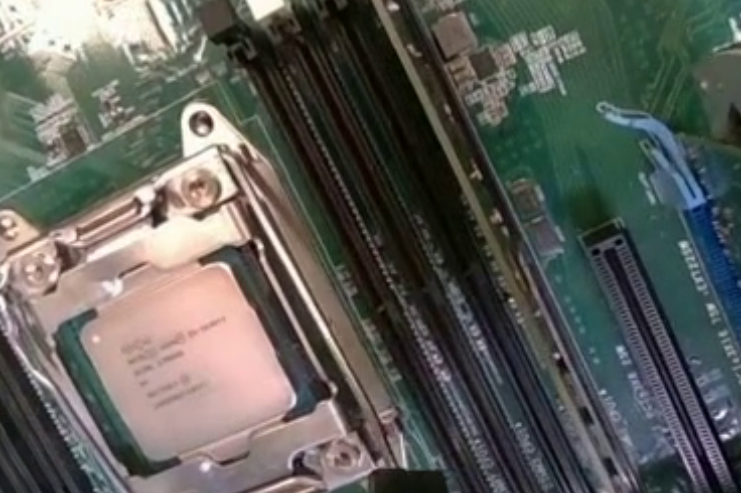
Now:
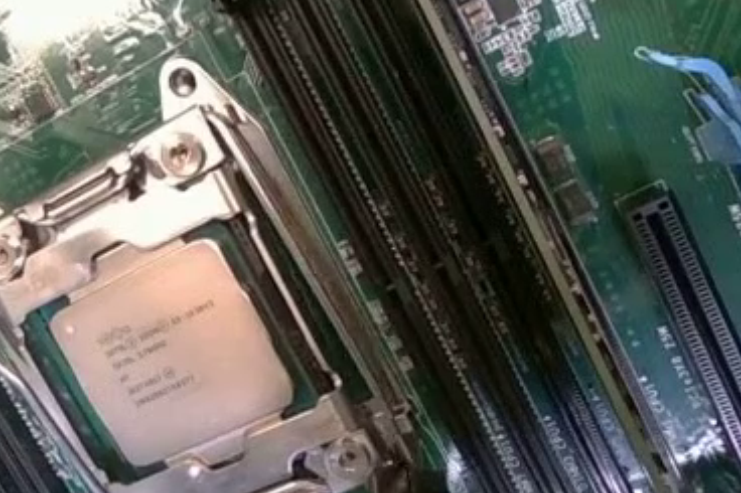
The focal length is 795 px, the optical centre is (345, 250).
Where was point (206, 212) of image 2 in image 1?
[220, 239]
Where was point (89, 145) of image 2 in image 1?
[117, 177]
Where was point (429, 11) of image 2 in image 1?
[414, 75]
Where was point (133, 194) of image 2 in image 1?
[156, 221]
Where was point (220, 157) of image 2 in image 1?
[233, 191]
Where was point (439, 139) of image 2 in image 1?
[426, 180]
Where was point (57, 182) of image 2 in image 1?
[88, 208]
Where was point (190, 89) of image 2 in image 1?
[208, 130]
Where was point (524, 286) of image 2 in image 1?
[499, 309]
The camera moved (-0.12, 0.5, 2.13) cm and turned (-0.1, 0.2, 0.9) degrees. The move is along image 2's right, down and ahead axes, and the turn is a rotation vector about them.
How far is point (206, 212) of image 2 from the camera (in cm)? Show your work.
Match in image 1: (220, 239)
Lens distortion: small
Corrected for the turn = (220, 239) rotated by (0.1, -0.2, -0.9) degrees = (217, 240)
Shift in y = 240 - 212 = 28 px
Pixels from centre = 240 - 250 = -10 px
Depth = (focal length × move down - pixels from centre × move ahead) / shift = (795 × 0.5 - (-10) × 2.13) / 28 = (397.5 - (-21.3)) / 28 = 418.8 / 28 = 15.0 cm
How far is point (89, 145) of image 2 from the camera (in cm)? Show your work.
Match in image 1: (117, 177)
Lens distortion: small
Corrected for the turn = (117, 177) rotated by (0.1, -0.2, -0.9) degrees = (113, 179)
Shift in y = 179 - 145 = 34 px
Pixels from centre = 179 - 250 = -71 px
Depth = (focal length × move down - pixels from centre × move ahead) / shift = (795 × 0.5 - (-71) × 2.13) / 34 = (397.5 - (-151.23)) / 34 = 548.73 / 34 = 16.1 cm
